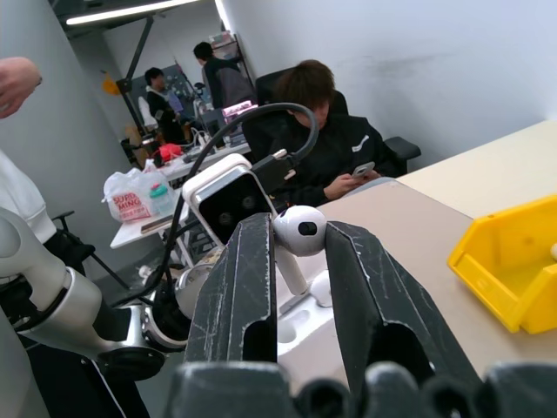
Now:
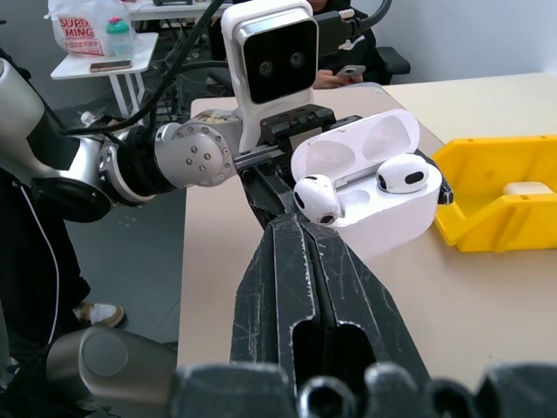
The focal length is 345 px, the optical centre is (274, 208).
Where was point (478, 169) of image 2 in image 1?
[513, 239]
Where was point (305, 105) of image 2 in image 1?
hidden
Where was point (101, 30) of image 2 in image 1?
[145, 197]
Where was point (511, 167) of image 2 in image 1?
[548, 228]
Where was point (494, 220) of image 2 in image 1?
[549, 294]
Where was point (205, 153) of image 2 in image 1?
hidden
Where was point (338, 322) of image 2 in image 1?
on the gripper
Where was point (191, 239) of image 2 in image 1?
hidden
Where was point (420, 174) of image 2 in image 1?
moved
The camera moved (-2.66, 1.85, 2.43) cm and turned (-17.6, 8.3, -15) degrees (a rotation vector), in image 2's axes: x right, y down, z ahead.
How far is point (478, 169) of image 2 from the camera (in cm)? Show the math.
Same point in image 1: (513, 239)
Lens distortion: small
Without the rotation = (513, 239) rotated by (17.6, -8.3, 15) degrees = (443, 185)
Shift in x = 443 − 478 = -35 px
Pixels from centre = 443 − 274 = 169 px
Depth = (focal length × move right − pixels from centre × move ahead) ÷ shift = (345 × (-2.66) − 169 × 2.43) ÷ (-35) = (-917.7 − 410.67) ÷ (-35) = -1328.37 ÷ (-35) = 38.0 cm
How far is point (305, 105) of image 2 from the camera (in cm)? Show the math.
Same point in image 1: hidden, so can't triangulate
Depth by eye ≈ 19.7 cm
